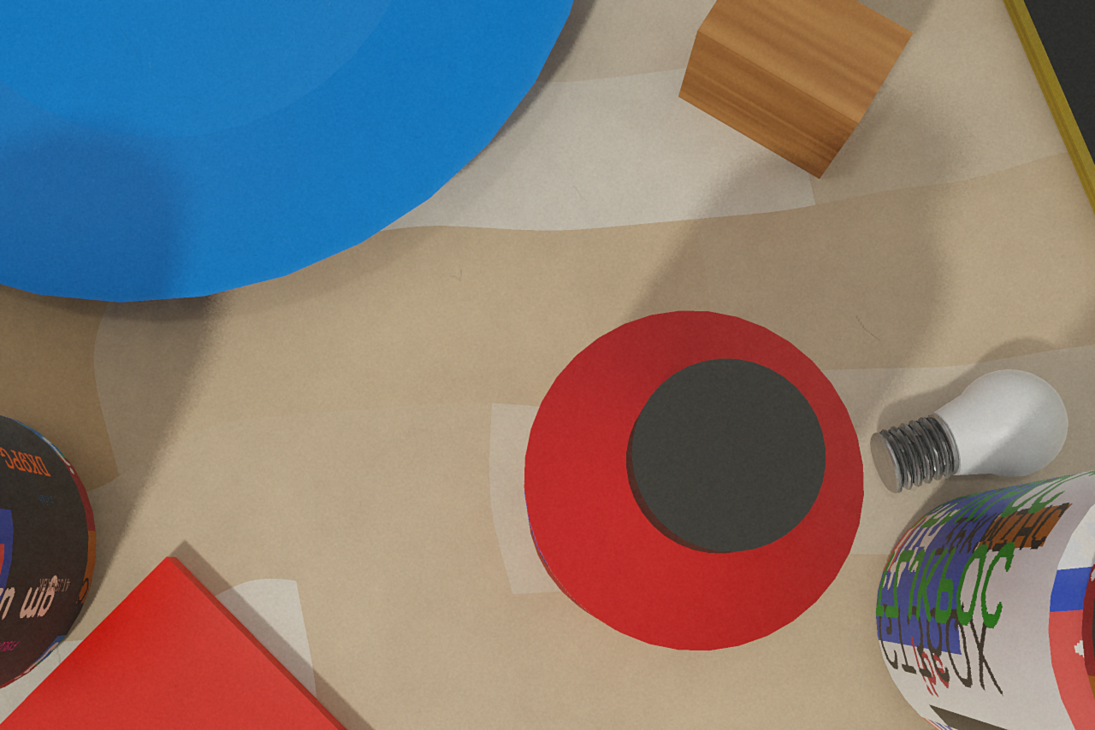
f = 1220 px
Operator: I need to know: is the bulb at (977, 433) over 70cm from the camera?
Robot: No
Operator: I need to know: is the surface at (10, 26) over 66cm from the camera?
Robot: No
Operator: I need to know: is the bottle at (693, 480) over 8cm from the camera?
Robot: Yes
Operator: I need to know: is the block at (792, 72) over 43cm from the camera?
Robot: No
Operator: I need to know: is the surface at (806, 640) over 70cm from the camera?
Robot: No
